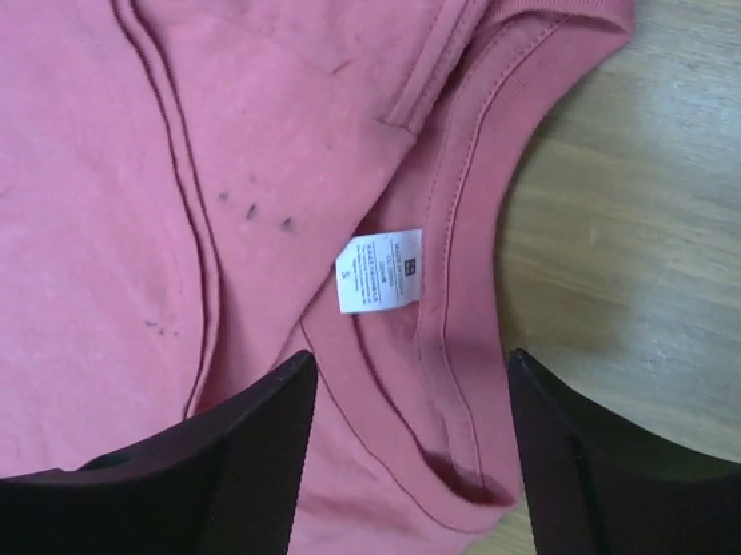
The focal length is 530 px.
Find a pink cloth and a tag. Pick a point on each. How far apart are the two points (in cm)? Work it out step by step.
Pink cloth: pixel (208, 126), depth ~ 18.5 cm
Tag: pixel (378, 268), depth ~ 17.6 cm
Gap in the image plane ~ 8.0 cm
Depth gap = 18.5 - 17.6 = 0.9 cm
Distance = sqrt(gap in the image plane**2 + depth gap**2) = sqrt(8.0**2 + 0.9**2) = 8.1 cm
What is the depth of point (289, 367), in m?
0.130
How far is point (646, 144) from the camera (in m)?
0.153
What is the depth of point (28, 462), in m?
0.280
